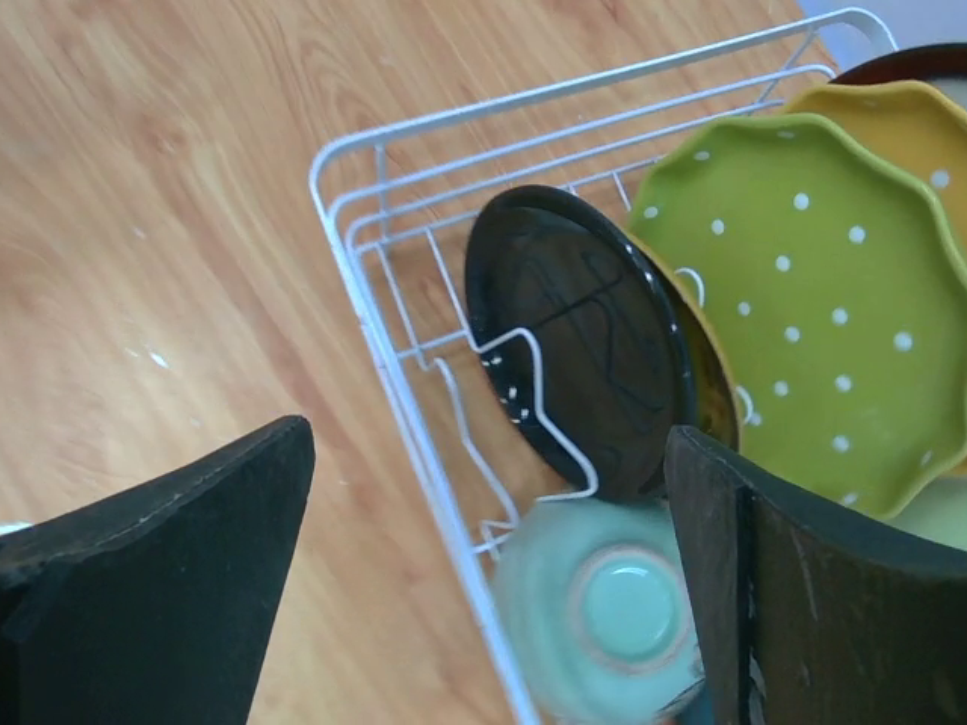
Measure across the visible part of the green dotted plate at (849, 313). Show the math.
Actual size ~ 17.2 cm
Edges: (737, 118), (920, 489)
Size in pixels = sqrt((920 - 737)**2 + (489 - 118)**2) = 414 px
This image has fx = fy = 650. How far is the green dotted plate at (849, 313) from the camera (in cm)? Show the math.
Distance = focal length * actual size / size in pixels = 650 * 17.2 / 414 = 27.0 cm
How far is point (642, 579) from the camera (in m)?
0.28
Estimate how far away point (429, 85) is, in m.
0.40
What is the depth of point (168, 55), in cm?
36.4
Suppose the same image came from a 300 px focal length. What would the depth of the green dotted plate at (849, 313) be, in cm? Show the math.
Distance = focal length * actual size / size in pixels = 300 * 17.2 / 414 = 12.5 cm
